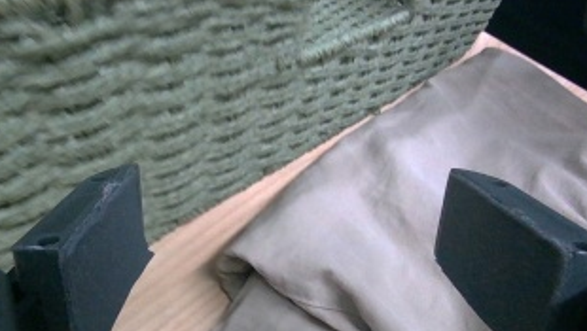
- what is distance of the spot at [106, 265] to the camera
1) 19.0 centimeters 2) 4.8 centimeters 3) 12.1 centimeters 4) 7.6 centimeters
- 4)
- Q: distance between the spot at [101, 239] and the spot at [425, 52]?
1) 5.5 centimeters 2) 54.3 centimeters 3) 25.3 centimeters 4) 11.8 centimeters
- 3)
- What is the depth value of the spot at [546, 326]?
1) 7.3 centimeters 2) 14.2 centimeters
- 1)
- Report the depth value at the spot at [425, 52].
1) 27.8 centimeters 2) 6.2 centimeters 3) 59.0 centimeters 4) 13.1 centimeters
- 1)
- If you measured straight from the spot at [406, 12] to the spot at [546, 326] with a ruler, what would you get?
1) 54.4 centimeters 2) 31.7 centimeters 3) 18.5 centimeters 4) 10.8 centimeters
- 3)
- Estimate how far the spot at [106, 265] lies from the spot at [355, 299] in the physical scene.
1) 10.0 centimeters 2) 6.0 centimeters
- 1)
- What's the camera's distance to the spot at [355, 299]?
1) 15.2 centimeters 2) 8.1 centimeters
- 1)
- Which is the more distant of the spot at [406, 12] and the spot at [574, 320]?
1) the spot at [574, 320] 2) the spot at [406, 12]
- 2)
